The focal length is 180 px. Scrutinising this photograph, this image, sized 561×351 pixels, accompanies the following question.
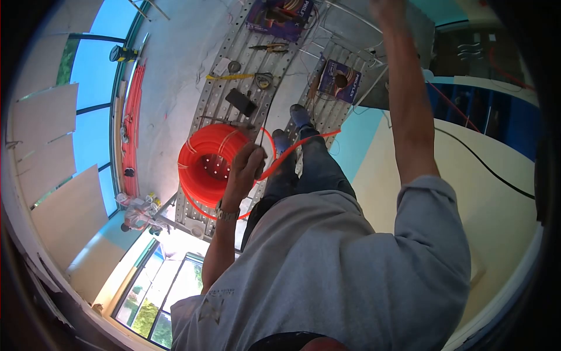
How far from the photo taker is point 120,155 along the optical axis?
2783 mm

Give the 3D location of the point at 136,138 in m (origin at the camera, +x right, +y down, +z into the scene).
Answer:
(-2.772, -0.800, 2.745)

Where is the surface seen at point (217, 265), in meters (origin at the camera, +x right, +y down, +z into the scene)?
(-0.140, 0.213, 0.389)

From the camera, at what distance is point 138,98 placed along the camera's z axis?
2472 mm

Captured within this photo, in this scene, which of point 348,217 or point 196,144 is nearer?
point 348,217

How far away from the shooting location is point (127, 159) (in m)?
2.924

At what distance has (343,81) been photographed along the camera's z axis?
1.053 m

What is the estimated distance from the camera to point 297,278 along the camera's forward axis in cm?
20.9

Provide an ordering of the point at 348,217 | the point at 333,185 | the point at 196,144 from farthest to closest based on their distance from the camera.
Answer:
1. the point at 196,144
2. the point at 333,185
3. the point at 348,217

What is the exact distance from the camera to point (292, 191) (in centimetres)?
51.6

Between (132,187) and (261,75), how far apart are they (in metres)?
4.030

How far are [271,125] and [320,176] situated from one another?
2220mm

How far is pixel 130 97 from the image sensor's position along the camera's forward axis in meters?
2.371

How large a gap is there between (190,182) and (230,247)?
54.3 centimetres

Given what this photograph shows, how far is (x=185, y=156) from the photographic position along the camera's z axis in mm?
774

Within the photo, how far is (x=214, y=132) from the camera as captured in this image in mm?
797

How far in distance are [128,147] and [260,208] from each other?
12.864 ft

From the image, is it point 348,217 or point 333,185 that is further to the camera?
point 333,185

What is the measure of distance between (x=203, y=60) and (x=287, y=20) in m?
2.320

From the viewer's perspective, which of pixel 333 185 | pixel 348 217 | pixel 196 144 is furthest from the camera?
pixel 196 144

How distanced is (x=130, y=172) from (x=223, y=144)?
11.855 ft

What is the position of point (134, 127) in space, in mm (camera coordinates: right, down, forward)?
(-2820, -1020, 2667)
